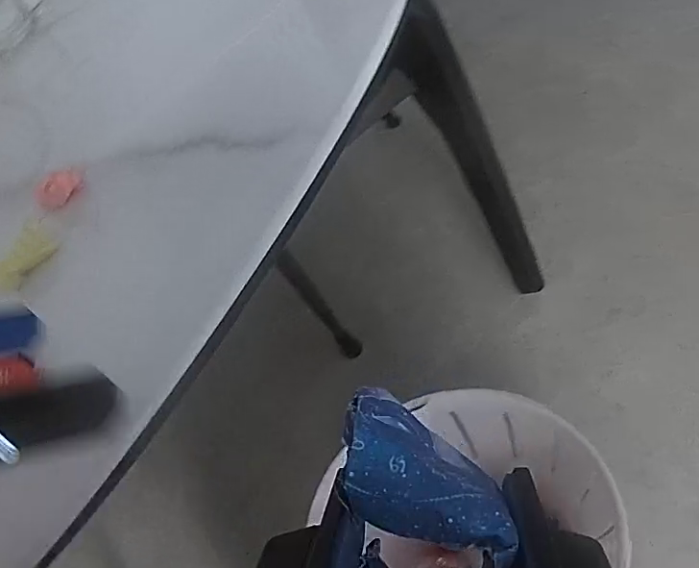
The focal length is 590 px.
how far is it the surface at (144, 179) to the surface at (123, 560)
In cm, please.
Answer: about 103.7 centimeters
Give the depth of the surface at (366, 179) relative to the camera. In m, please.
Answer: about 1.369 meters
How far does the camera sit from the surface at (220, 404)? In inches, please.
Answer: about 47.5 inches
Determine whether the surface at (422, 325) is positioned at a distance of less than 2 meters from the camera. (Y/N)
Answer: Y
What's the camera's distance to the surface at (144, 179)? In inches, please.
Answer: about 15.3 inches
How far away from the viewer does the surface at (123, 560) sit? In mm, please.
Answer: about 1114 millimeters
